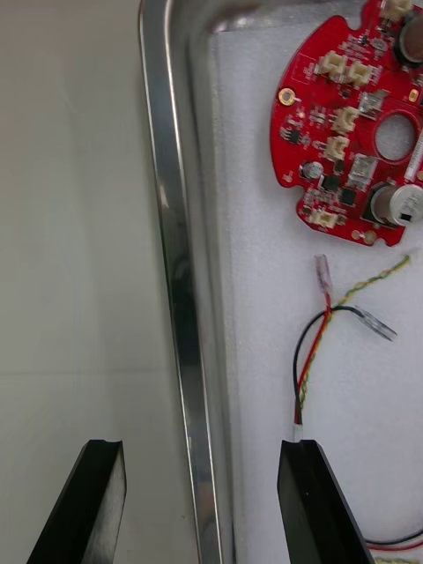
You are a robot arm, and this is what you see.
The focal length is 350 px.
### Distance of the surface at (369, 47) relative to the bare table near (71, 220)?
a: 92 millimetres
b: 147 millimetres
b

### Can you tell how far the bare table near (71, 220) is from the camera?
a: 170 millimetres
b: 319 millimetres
a

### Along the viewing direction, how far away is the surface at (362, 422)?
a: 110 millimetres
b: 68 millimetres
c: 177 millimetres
c

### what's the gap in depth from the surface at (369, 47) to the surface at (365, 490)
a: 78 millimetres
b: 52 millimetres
b

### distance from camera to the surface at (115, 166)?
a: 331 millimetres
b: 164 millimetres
b

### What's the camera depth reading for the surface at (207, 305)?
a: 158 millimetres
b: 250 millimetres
a

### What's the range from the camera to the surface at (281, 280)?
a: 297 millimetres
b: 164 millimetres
b

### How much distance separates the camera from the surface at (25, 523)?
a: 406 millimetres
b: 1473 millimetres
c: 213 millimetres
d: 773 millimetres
c

